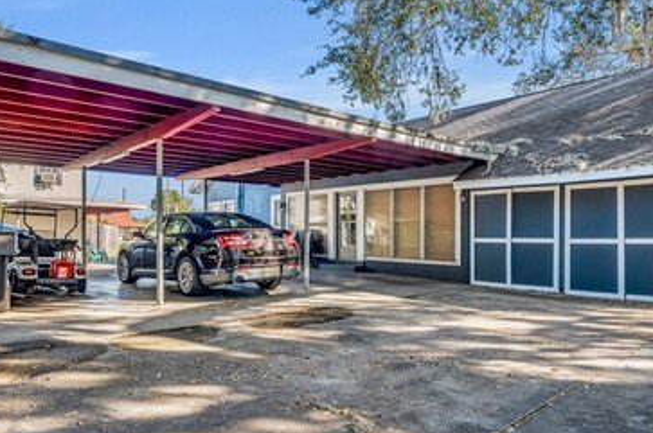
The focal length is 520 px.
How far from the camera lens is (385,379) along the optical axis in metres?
4.50

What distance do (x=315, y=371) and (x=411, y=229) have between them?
9020 mm

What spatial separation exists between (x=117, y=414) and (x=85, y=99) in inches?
190

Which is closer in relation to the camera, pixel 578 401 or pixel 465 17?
pixel 578 401

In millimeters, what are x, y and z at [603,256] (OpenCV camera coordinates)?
(4964, 737, 9944)

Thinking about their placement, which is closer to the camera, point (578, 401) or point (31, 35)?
point (578, 401)

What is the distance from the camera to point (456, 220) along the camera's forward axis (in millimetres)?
12247

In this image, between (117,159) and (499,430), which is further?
(117,159)

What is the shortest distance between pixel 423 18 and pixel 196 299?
6.29 metres

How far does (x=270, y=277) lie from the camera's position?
29.5ft

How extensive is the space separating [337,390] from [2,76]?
5156 millimetres

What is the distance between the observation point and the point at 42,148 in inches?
399

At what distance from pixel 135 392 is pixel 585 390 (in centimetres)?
357

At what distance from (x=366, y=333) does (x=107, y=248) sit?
22.4 meters

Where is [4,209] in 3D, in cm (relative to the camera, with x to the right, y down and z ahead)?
(-629, -13, 967)

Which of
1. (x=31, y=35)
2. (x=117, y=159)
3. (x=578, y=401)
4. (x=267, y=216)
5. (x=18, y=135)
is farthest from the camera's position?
(x=267, y=216)

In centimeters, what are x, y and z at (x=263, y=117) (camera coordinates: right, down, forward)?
(-95, -144, 767)

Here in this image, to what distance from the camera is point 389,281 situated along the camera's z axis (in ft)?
40.1

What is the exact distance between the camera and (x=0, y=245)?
22.0ft

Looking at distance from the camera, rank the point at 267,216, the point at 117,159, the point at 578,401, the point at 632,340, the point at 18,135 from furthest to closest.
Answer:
the point at 267,216 → the point at 117,159 → the point at 18,135 → the point at 632,340 → the point at 578,401

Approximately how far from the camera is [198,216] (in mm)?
9291

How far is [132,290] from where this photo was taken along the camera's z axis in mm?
10144

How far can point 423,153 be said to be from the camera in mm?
10785
